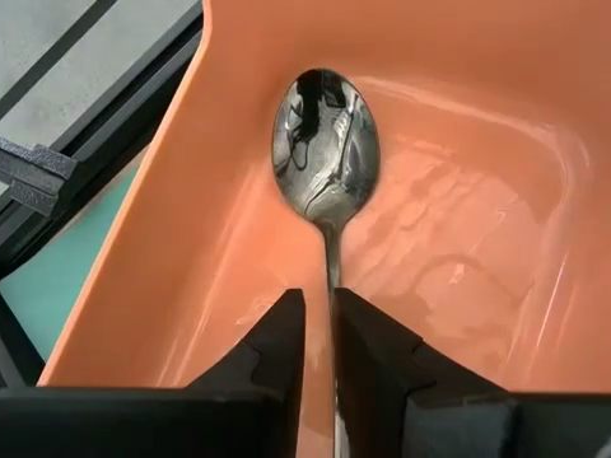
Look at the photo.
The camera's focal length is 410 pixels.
Distance of the shiny silver spoon seen at 326,134 from the lens? (Unit: millimeters) Number only.
143
What depth does the camera see the surface at 155,344 at? (Unit: millimeters) Number only.
146
The surface at 485,267 vs the surface at 107,112: is the first one farther from the camera?
no
depth of the surface at 405,122
(Unit: millimeters) Number only.
160
How far do you reckon the surface at 155,344 is from the shiny silver spoon seen at 326,134? (Unit: millimeters) Number only.
97
For this image, determine the depth of the surface at 535,242. (Unit: millimeters) Number only.
142
